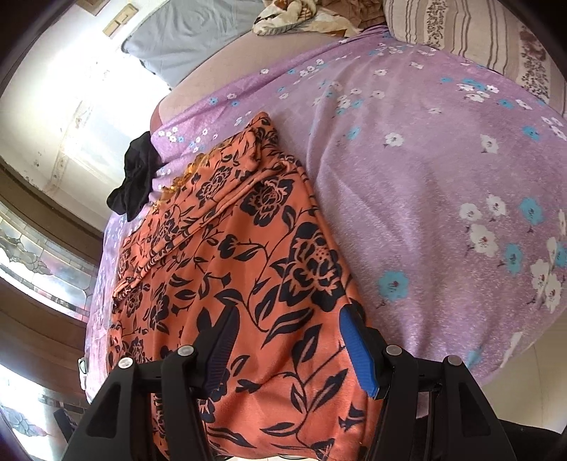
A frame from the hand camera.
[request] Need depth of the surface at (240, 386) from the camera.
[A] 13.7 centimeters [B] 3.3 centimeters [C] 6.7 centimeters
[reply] [A] 13.7 centimeters
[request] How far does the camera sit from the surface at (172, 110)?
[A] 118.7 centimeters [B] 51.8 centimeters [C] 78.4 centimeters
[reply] [B] 51.8 centimeters
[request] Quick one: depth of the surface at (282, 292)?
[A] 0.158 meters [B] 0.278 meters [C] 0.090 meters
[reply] [A] 0.158 meters
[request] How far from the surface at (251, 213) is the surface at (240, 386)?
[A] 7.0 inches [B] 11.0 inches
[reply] [A] 7.0 inches
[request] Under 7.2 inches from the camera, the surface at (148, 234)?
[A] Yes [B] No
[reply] [B] No
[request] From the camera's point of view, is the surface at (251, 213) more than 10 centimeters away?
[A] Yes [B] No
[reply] [A] Yes
